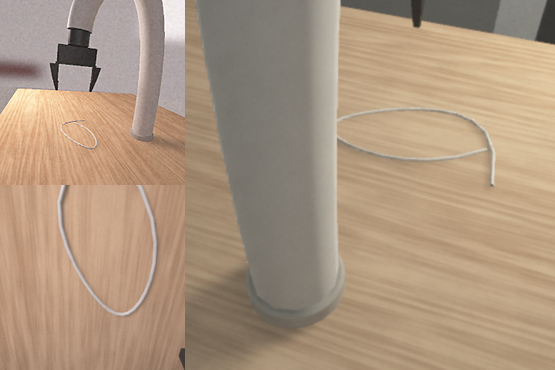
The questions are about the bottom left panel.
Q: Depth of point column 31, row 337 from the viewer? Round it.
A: Looks like 34 cm.
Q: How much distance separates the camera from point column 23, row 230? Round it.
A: Approximately 26 cm.
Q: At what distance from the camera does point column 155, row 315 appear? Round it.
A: It's about 32 cm away.
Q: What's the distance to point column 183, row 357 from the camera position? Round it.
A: It's about 12 cm away.
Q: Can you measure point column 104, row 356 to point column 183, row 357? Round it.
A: Straight line: 25 cm.
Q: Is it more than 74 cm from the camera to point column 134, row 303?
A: no
